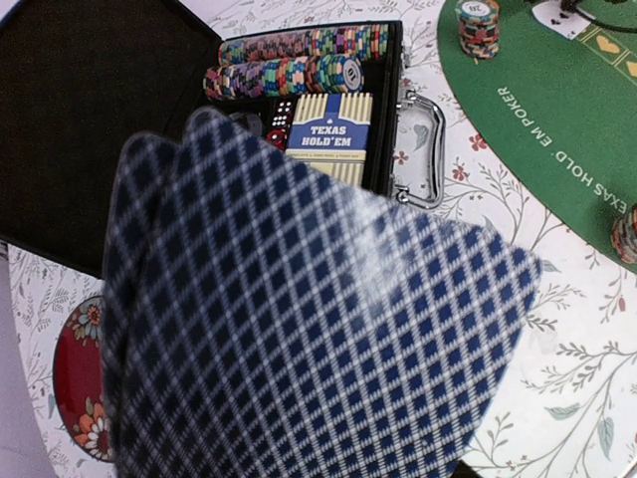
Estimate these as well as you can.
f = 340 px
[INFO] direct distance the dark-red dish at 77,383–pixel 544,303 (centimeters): 42
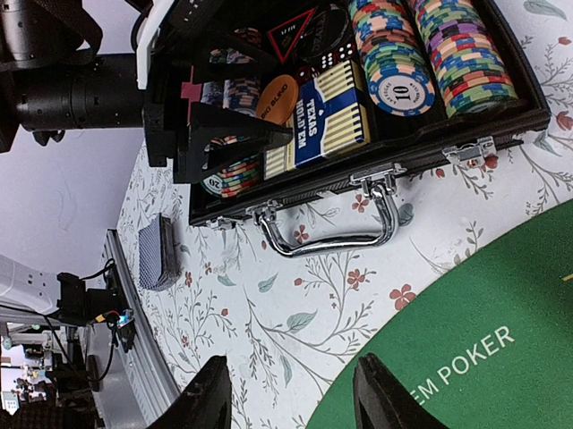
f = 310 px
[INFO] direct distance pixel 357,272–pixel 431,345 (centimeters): 7
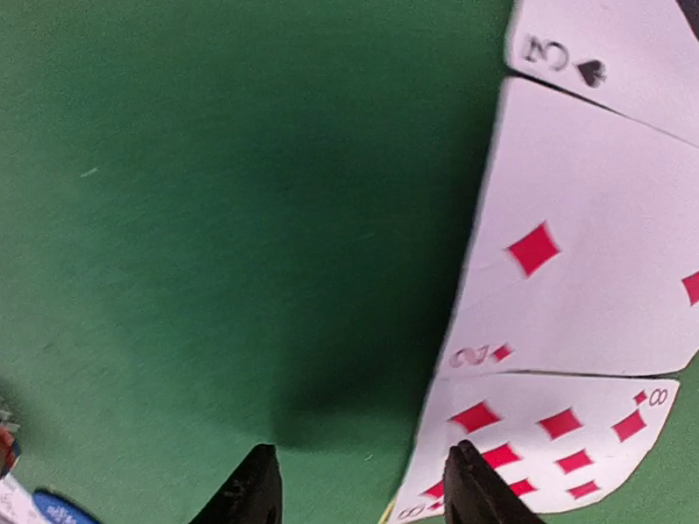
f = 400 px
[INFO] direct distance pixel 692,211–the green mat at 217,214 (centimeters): 11
